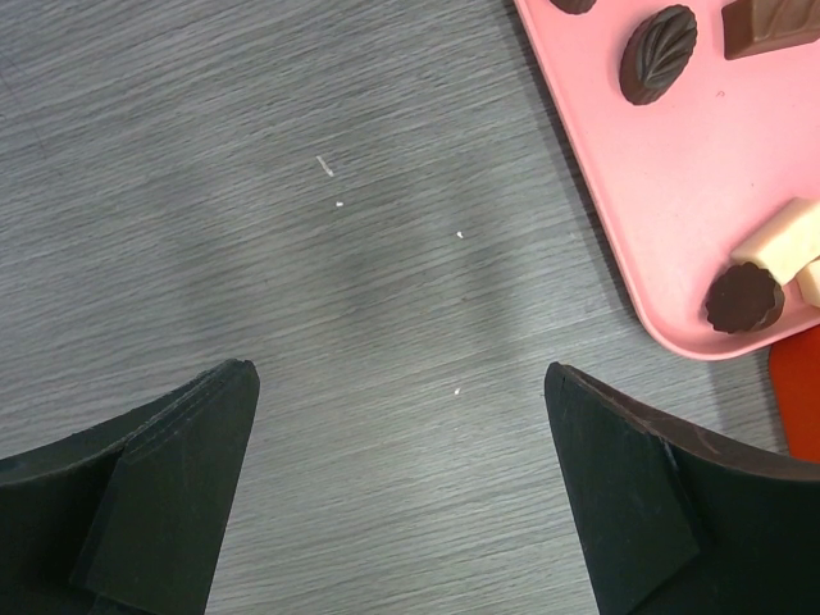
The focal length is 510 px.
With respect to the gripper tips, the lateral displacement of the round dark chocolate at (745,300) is 14.2 centimetres right.
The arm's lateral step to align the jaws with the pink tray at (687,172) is 12.2 centimetres right.
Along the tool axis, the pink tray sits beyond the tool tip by 9.9 centimetres.
